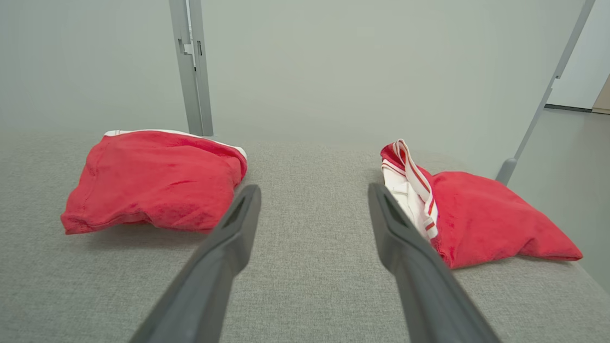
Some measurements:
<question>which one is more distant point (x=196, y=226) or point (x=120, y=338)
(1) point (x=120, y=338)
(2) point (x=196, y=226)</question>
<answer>(2)</answer>
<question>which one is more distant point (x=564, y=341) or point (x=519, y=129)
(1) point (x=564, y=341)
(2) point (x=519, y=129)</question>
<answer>(2)</answer>
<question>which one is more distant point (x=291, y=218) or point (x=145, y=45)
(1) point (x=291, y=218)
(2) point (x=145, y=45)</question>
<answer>(2)</answer>
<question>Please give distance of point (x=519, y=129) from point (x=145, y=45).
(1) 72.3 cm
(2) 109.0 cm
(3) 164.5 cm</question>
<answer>(2)</answer>
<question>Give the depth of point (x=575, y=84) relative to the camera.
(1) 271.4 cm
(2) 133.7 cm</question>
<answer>(1)</answer>
